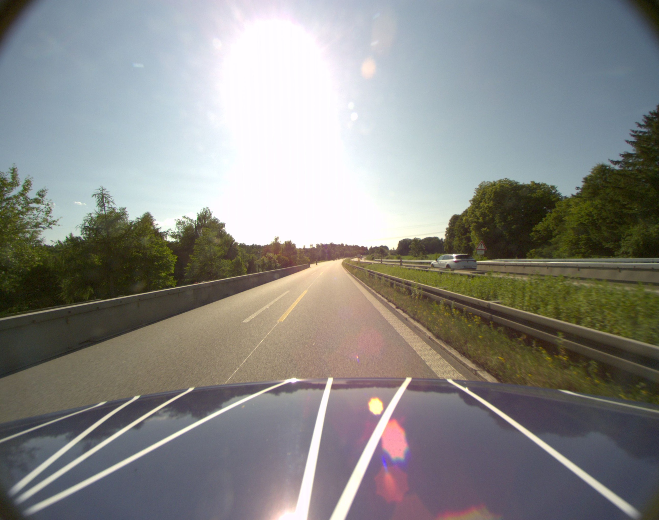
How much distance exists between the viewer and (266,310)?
306 inches

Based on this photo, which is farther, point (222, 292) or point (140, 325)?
point (222, 292)

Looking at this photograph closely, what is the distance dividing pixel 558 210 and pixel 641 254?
21043 mm

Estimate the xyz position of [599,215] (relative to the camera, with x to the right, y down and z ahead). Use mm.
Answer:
(31321, -5488, 27010)

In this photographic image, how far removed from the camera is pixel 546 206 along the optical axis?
47.1m

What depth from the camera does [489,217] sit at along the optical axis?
2111 inches

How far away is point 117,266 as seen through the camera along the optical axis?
12.6 m

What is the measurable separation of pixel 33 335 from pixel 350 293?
9.34 m

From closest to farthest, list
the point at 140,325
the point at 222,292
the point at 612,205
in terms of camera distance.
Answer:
the point at 140,325
the point at 222,292
the point at 612,205

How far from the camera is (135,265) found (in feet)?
43.1

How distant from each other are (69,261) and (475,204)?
72.2 metres

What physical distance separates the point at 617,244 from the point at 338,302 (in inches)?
1304

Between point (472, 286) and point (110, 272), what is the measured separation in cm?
1695

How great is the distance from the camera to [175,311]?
7.00 metres

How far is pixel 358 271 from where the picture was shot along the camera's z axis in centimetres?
2153

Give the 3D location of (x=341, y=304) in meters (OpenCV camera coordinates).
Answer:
(0.41, 1.53, 8.52)

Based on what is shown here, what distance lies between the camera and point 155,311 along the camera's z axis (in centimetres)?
625

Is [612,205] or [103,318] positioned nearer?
[103,318]

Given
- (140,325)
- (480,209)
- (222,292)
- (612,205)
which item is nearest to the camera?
(140,325)

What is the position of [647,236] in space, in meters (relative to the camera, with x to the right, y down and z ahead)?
(29.41, -2.45, 21.51)

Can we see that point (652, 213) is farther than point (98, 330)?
Yes

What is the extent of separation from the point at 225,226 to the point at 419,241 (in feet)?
160

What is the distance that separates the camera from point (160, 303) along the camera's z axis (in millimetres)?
6416
